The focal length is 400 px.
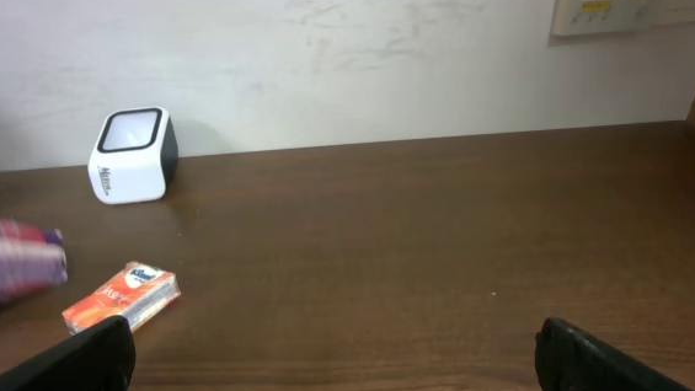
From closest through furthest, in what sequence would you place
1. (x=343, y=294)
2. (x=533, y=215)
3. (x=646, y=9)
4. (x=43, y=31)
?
(x=343, y=294)
(x=533, y=215)
(x=43, y=31)
(x=646, y=9)

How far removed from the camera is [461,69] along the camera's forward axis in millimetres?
590

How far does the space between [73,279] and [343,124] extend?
40.7 cm

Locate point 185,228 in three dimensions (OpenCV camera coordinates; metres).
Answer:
(-0.186, 0.037, 0.448)

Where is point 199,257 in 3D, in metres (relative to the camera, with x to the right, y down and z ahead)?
(-0.150, 0.063, 0.399)

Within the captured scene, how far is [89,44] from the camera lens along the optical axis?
0.534 m

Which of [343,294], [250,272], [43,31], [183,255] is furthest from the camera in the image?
[43,31]

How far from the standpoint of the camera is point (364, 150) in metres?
0.610

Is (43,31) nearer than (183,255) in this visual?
No

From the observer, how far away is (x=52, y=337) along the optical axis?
1.033 ft

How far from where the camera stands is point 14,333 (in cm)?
32.0

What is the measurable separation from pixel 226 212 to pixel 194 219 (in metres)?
0.038

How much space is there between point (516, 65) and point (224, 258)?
490mm

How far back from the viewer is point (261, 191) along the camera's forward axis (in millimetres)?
516

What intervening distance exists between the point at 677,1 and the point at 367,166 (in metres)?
0.480

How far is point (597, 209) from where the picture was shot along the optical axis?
0.444 m

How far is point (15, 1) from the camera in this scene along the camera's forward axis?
1.640 ft

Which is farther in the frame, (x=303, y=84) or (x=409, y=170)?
(x=303, y=84)

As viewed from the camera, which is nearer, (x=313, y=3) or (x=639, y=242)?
(x=639, y=242)

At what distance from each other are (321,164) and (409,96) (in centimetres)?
16.9

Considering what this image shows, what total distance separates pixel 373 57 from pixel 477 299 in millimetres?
376

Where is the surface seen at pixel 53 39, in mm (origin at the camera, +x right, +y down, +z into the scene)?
(-406, -215, 527)

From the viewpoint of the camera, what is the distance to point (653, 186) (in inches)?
18.90
